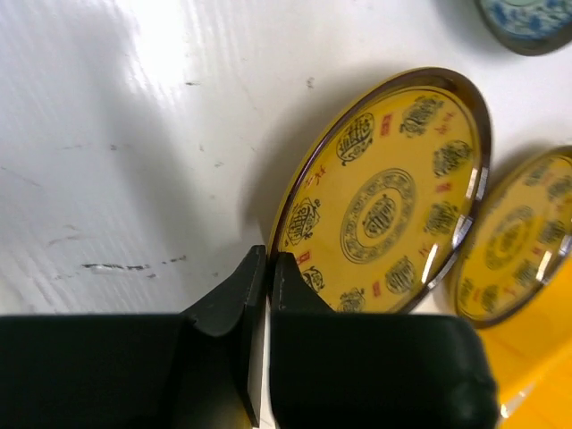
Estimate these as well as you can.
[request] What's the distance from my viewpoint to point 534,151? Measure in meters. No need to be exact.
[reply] 0.24 meters
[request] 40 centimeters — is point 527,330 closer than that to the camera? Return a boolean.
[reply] true
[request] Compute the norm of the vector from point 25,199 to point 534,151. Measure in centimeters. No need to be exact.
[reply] 29 centimeters
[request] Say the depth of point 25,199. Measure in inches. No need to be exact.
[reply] 5 inches
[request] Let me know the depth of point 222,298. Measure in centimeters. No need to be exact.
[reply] 9 centimeters
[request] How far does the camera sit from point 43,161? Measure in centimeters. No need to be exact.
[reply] 11 centimeters
